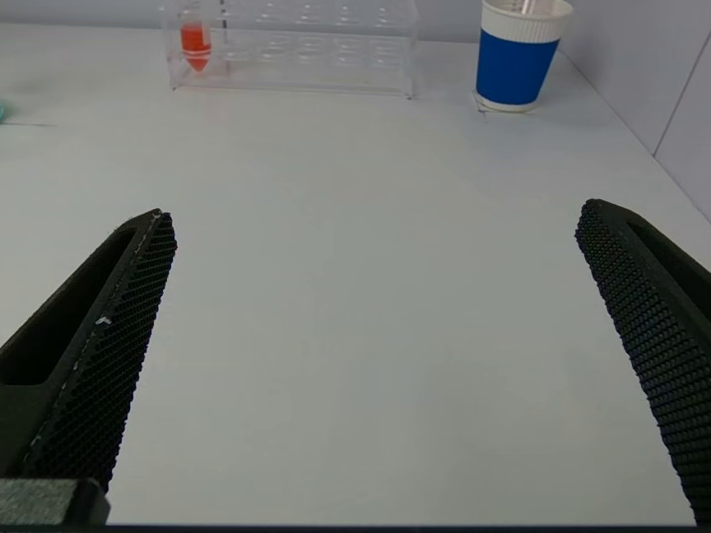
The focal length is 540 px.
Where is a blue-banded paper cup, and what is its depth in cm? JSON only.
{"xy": [518, 34], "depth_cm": 45.2}
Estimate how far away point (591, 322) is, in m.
0.295
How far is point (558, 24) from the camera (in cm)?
44.9
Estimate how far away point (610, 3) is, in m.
0.531
